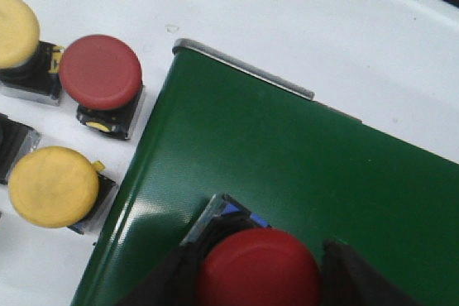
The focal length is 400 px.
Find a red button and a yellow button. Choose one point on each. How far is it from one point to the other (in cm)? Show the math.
Red button: pixel (100, 70), depth: about 20.0 cm
Yellow button: pixel (54, 182), depth: about 18.7 cm
Gap in the image plane: about 5.7 cm
Depth gap = 20.0 - 18.7 = 1.3 cm
Distance = sqrt(gap in the image plane^2 + depth gap^2) = sqrt(5.7^2 + 1.3^2) = 5.8 cm
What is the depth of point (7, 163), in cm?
22.7
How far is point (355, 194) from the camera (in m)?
0.229
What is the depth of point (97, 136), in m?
0.266
